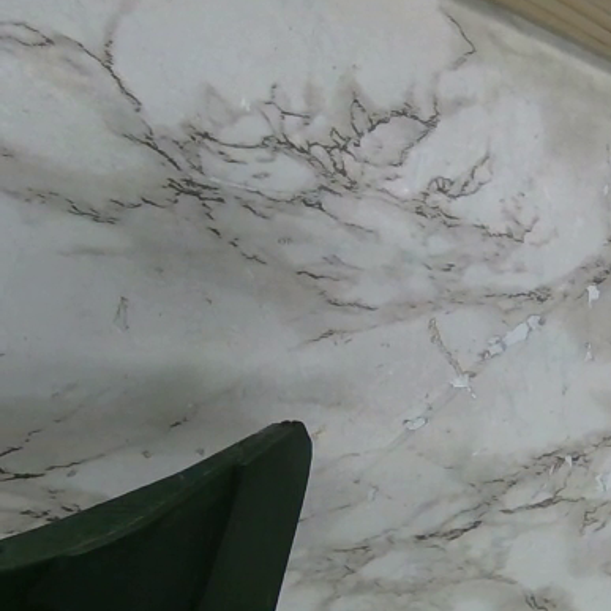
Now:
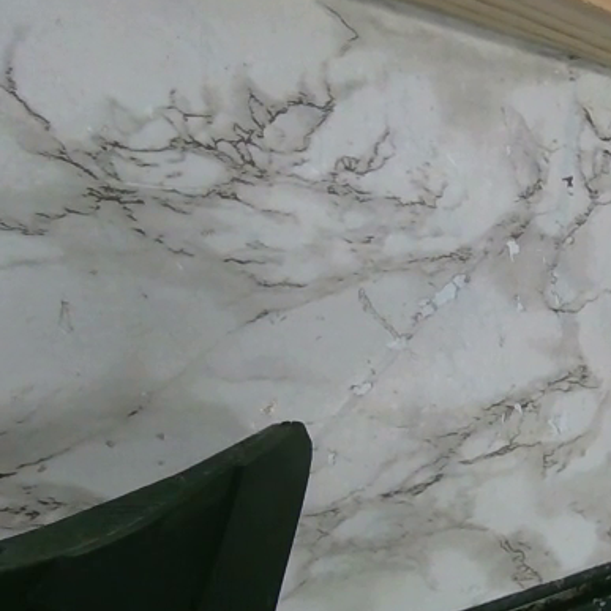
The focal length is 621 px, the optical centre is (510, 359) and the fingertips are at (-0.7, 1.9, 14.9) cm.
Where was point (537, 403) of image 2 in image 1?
[588, 457]
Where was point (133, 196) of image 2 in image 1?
[214, 193]
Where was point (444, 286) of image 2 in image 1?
[517, 326]
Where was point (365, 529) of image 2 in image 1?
[393, 570]
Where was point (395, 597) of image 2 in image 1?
out of view
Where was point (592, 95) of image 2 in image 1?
out of view
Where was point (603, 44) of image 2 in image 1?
out of view
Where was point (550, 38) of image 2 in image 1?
out of view
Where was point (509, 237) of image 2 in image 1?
[591, 281]
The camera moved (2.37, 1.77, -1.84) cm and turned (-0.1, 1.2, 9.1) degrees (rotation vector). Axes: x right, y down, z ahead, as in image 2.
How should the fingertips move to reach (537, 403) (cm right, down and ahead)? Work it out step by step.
In image 1: (588, 457)
Lens distortion: small
With the camera's turn undone = (588, 457) rotated by (0.1, -1.2, -9.1) degrees = (589, 443)
Shift in x = 589 - 537 = 52 px
Pixels from centre = 589 - 510 = 79 px
Depth = (focal length * move right - pixels from centre * move ahead) / shift = (621 * 2.37 - 79 * (-1.84)) / 52 = (1471.77 - (-145.36)) / 52 = 1617.13 / 52 = 31.1 cm
Right of the camera = (x - centre x) * depth / focal length = (537 - 510) * 31.1 / 621 = 1.4 cm
Down from the camera = (y - centre y) * depth / focal length = (403 - 359) * 31.1 / 621 = 2.2 cm
Offset = (right, down, depth) - fingertips = (1.4, 2.2, 31.1) - (-0.7, 1.9, 14.9) = (2.1, 0.3, 16.2) cm
Would closing now pinch that exact spot? no
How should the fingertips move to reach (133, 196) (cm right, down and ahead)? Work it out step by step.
In image 1: (214, 193)
Lens distortion: small
With the camera's turn undone = (214, 193) rotated by (0.1, -1.2, -9.1) degrees = (175, 241)
Shift in y = 241 - 196 = 45 px
Pixels from centre = 241 - 359 = -118 px
Depth = (focal length * move down - pixels from centre * move ahead) / shift = (621 * 1.77 - (-118) * (-1.84)) / 45 = (1099.17 - 217.12) / 45 = 882.05 / 45 = 19.6 cm
Right of the camera ~ -12.1 cm
Down from the camera ~ -5.2 cm
Offset = (right, down, depth) - fingertips = (-12.1, -5.2, 19.6) - (-0.7, 1.9, 14.9) = (-11.4, -7.1, 4.7) cm
Would closing now pinch that exact spot? no
